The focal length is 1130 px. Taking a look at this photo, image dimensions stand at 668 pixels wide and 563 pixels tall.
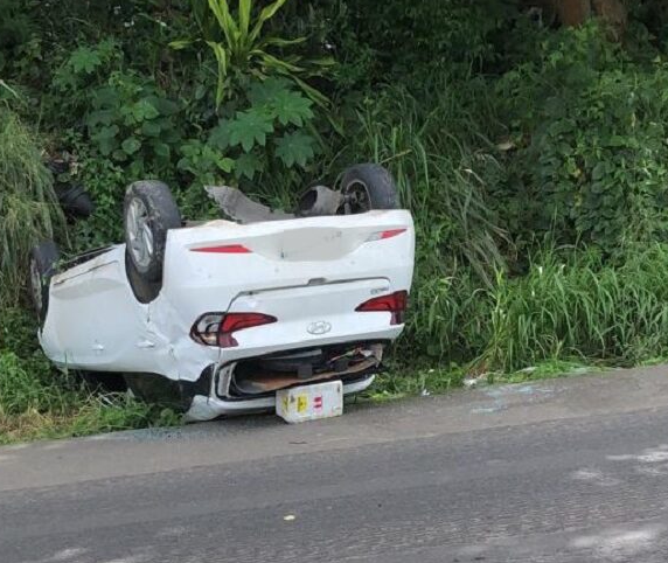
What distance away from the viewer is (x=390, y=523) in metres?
4.92

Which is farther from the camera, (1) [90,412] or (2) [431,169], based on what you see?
(2) [431,169]

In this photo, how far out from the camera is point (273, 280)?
5776mm

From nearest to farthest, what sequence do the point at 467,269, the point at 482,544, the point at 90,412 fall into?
the point at 482,544
the point at 90,412
the point at 467,269

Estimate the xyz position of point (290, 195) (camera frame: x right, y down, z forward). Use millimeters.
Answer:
(-352, -689, 9115)

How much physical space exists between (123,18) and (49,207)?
282 cm

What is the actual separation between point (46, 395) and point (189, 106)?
9.77ft

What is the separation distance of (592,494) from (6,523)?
8.90ft

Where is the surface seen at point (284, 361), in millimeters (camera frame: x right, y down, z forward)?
(-271, 437, 6165)

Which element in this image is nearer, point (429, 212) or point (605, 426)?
point (605, 426)

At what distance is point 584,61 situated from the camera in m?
9.29

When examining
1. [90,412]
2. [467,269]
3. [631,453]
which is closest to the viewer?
[631,453]

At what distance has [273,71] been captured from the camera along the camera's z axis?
373 inches

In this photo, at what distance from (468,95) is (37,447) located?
17.4 feet

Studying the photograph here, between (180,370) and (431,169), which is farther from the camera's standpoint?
(431,169)

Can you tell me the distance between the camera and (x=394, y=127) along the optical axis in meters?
9.53

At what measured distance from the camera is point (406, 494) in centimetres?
529

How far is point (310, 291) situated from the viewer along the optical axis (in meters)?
5.88

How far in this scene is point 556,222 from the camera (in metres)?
9.07

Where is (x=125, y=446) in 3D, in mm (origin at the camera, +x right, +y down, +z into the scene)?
(-1183, 938, 6394)

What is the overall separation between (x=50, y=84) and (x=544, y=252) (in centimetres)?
437

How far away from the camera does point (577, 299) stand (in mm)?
8066

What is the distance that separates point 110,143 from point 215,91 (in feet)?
3.32
